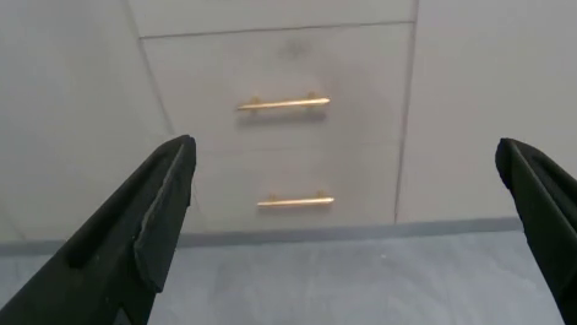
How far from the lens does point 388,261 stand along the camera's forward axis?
0.883m

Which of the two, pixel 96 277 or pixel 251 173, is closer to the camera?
pixel 96 277

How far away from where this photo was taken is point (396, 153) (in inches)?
30.97

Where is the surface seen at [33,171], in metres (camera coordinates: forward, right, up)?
(0.830, -0.502, -0.017)

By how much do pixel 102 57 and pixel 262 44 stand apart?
9.88 inches

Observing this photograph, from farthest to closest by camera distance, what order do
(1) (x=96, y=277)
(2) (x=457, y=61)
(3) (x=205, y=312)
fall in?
(3) (x=205, y=312)
(2) (x=457, y=61)
(1) (x=96, y=277)

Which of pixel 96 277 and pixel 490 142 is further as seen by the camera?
pixel 490 142

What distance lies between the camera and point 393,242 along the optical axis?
0.916m

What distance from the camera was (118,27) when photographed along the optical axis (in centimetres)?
61.0

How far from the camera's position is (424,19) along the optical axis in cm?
60.0

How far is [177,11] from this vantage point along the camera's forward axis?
1.946ft

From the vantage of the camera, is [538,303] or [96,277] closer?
[96,277]

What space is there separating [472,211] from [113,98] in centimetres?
79.0

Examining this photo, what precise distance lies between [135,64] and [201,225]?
422 millimetres

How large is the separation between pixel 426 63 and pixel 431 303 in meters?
0.489

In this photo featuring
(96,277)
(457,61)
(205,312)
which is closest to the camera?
(96,277)

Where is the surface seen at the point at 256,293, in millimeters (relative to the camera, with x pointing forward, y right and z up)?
(876, -67, -284)

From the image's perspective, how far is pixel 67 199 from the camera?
35.04 inches

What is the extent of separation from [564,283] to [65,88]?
756mm

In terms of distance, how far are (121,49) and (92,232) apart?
24.27 inches

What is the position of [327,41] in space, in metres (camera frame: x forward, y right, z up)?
(0.625, 0.063, 0.191)

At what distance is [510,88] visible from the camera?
0.685 m

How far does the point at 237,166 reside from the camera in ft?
2.666
